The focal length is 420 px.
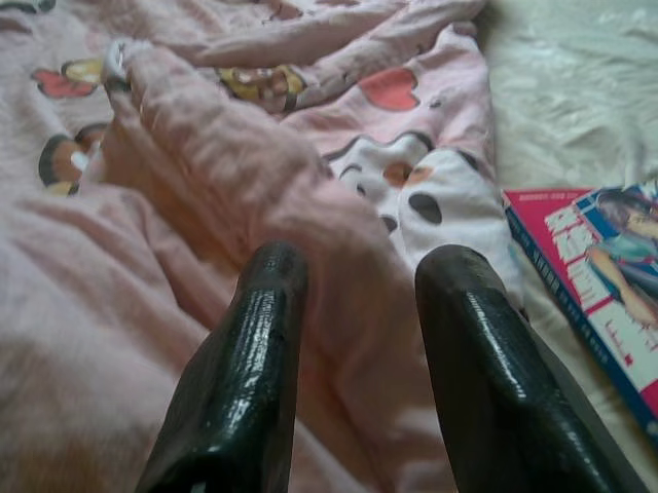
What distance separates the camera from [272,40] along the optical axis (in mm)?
364

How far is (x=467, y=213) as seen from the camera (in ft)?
0.773

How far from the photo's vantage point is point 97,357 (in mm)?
106

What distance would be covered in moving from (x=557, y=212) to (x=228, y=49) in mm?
284

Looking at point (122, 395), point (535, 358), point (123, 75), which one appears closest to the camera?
point (535, 358)

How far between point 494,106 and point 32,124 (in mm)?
406

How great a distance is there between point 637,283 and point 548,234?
57mm

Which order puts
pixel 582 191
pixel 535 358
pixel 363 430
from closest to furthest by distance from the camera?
pixel 535 358
pixel 363 430
pixel 582 191

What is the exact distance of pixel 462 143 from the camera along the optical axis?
0.290 m

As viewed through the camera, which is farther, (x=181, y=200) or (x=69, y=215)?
(x=181, y=200)

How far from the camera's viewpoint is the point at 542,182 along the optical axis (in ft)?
1.080

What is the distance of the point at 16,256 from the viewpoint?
118 millimetres

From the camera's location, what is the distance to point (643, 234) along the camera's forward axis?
11.02 inches

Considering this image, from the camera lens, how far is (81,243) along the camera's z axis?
0.135 metres

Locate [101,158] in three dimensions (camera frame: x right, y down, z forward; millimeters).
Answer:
(-125, -47, 223)

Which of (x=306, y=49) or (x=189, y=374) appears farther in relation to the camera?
(x=306, y=49)

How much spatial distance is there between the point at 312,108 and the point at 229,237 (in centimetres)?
22.1

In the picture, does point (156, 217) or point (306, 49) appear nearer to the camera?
point (156, 217)

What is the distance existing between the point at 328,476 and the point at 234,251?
0.080 metres

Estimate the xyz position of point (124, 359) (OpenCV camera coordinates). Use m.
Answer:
(-0.056, 0.031, 0.111)

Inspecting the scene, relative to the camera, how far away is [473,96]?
0.351 metres

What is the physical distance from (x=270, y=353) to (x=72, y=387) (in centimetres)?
6.6

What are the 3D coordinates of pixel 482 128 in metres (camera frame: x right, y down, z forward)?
(0.116, -0.090, 0.317)
